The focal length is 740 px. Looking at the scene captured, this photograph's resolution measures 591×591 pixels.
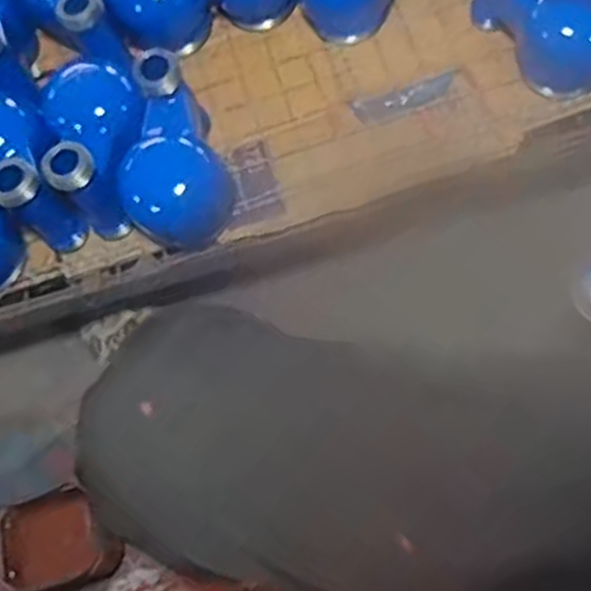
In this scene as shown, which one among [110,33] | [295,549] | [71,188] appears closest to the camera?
[295,549]

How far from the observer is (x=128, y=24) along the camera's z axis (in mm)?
732

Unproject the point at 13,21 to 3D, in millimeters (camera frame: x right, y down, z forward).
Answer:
(-274, -268, 741)

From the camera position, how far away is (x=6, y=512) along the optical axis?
66.7cm

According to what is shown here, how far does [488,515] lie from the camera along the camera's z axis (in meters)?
0.303

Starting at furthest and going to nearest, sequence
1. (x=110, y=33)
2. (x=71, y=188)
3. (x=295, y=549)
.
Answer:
(x=110, y=33) → (x=71, y=188) → (x=295, y=549)

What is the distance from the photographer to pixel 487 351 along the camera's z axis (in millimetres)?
760

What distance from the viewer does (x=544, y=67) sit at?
2.122 ft

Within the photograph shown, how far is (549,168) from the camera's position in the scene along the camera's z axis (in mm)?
698

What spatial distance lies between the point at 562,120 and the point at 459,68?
11.5 centimetres

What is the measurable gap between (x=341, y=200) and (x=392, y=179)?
54 millimetres

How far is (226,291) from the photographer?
2.578ft

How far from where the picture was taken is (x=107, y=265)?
0.719 m

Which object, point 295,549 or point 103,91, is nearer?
point 295,549

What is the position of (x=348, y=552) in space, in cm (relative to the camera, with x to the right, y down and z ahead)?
(2.1, 10.0, 29.5)

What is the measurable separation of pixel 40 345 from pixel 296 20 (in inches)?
17.09

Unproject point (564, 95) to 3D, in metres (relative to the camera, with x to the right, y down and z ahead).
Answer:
(0.254, -0.189, 0.678)

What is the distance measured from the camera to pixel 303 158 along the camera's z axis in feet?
2.353

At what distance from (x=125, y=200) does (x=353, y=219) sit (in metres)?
0.216

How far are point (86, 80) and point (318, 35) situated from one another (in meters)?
0.233

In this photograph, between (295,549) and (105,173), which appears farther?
(105,173)

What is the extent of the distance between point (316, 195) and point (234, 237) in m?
0.089

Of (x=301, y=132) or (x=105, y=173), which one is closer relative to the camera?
(x=105, y=173)
